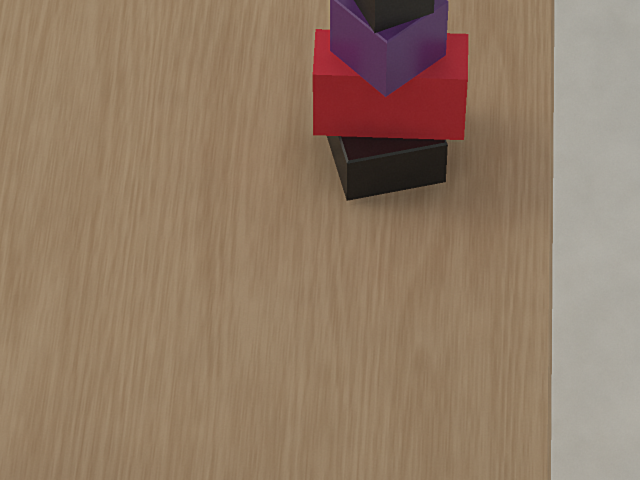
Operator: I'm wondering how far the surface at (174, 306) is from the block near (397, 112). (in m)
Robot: The segment joining the block near (397, 112) and the surface at (174, 306) has a length of 0.16 m.
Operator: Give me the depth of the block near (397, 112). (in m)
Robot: The estimated depth of the block near (397, 112) from the camera is 1.37 m.
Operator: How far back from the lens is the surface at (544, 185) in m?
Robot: The distance from the camera to the surface at (544, 185) is 1.42 m.
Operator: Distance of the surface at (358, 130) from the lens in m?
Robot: From where the picture was taken, the surface at (358, 130) is about 1.39 m away.
